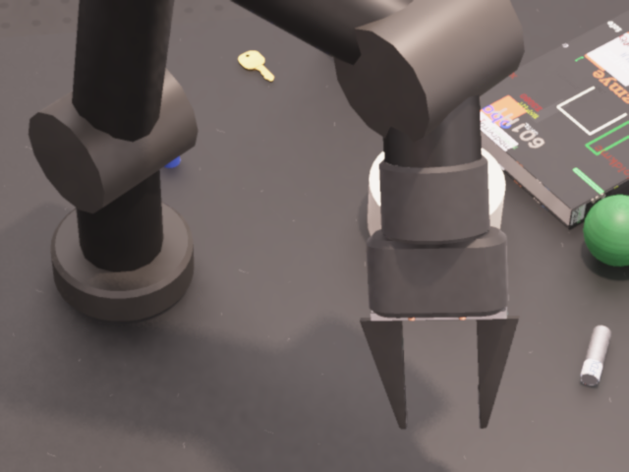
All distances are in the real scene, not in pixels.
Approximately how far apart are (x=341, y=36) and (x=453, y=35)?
7.2 centimetres

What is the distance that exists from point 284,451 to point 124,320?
176 millimetres

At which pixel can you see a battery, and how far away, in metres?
(596, 355), 1.590 metres

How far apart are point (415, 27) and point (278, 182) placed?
43.1 centimetres

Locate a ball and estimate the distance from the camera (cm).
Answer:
(608, 230), 163.4 cm

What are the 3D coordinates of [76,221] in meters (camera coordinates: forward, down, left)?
(1.649, -0.011, 0.190)

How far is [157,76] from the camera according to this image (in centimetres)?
146.6

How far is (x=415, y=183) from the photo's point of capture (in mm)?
1351

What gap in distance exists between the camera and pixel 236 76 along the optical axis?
181.9 cm

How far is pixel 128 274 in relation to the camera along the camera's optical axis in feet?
5.29

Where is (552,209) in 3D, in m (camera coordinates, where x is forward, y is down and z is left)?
(1.710, -0.021, -0.197)

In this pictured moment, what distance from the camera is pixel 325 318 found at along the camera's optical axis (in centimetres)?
163.0

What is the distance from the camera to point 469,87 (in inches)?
52.72

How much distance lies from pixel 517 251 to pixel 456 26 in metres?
0.39

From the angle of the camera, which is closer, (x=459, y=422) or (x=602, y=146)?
(x=459, y=422)

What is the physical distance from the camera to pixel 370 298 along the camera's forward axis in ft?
4.58

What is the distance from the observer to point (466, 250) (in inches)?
53.78

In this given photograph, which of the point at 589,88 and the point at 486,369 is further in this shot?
the point at 589,88
